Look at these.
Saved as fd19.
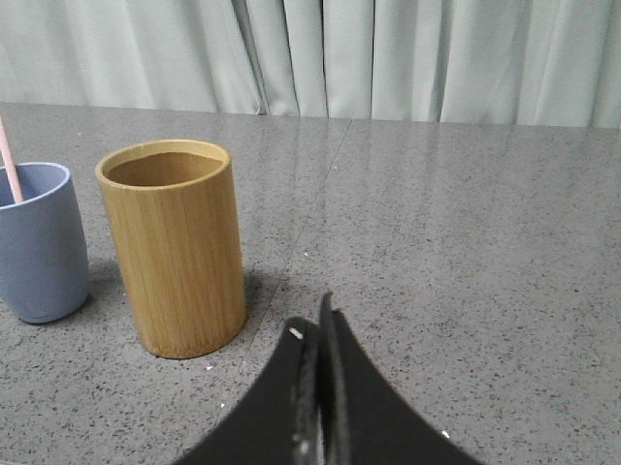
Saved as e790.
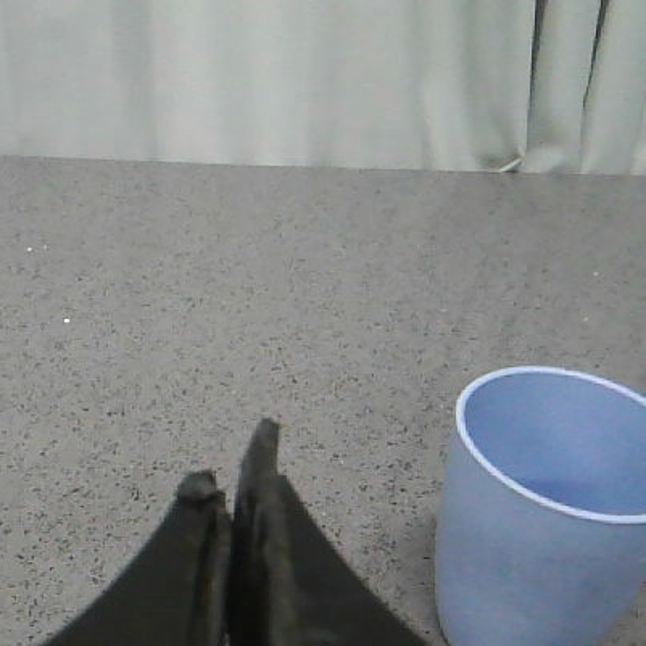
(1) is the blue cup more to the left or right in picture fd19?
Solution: left
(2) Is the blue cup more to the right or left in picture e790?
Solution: right
